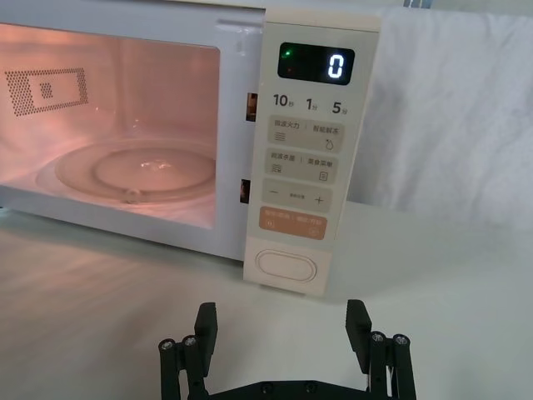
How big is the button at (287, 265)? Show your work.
Physical span: about 5.8 cm
Edge pixels: (255, 258), (315, 272)
Span in the image = sqrt((315 - 255)^2 + (272 - 258)^2) = 62 px
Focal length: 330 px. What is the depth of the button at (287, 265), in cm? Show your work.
Distance = focal length * physical span / span in the image = 330 * 5.8 / 62 = 30.9 cm
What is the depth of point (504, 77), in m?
0.510
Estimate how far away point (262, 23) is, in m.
0.229
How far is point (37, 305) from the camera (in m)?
0.289
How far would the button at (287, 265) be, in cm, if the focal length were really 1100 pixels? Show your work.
Distance = focal length * physical span / span in the image = 1100 * 5.8 / 62 = 102.9 cm
